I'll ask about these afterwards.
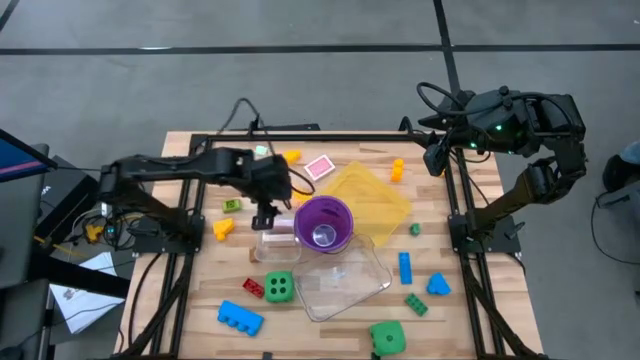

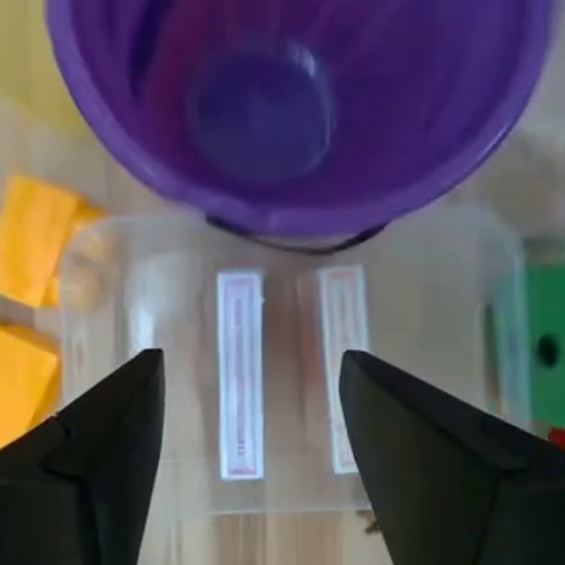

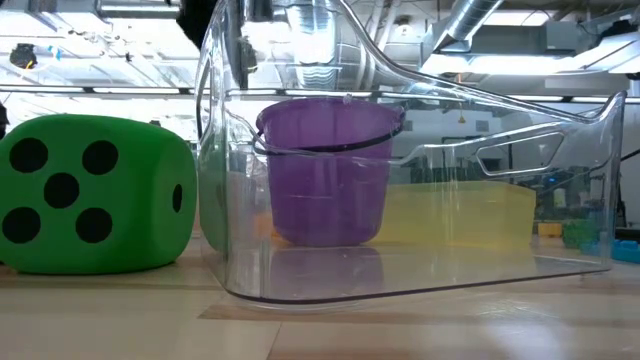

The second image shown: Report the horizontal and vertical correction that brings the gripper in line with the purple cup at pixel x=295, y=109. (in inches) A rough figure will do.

1 right; 2 up

